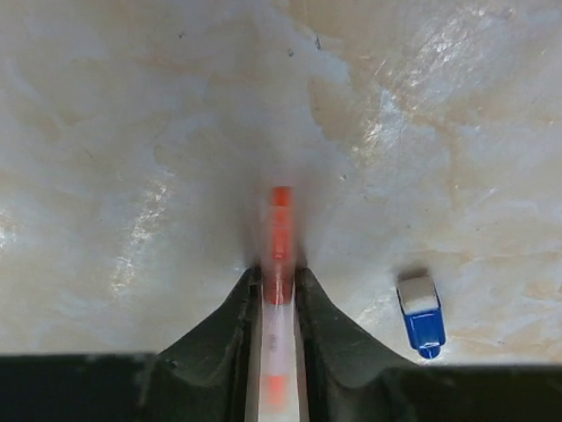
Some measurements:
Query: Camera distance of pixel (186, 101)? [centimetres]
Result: I'd estimate 10.6 cm.
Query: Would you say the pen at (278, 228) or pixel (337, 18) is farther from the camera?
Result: That would be the pen at (278, 228).
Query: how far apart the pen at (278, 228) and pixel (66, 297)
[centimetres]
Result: Estimated: 8.3 cm.
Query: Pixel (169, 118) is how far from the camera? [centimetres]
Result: Roughly 10.9 cm from the viewpoint.
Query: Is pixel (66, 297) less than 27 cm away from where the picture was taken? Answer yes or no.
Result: yes
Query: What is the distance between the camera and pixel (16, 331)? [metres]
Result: Looks like 0.170 m.
